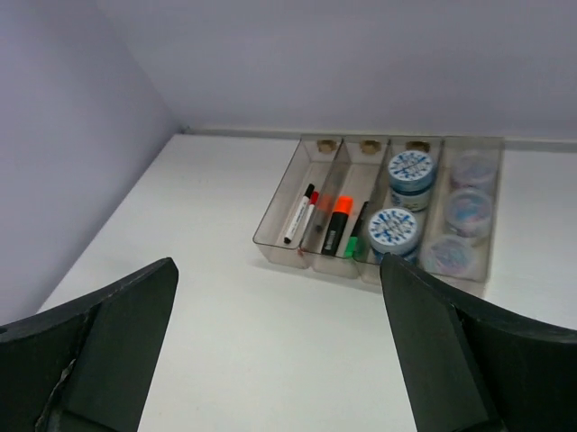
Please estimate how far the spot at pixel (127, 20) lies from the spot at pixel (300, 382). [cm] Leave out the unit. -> 75.0
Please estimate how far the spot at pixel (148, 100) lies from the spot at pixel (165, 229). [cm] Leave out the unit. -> 35.7
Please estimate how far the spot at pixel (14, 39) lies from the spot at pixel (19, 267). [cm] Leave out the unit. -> 41.0
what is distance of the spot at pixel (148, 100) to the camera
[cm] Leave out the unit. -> 85.5
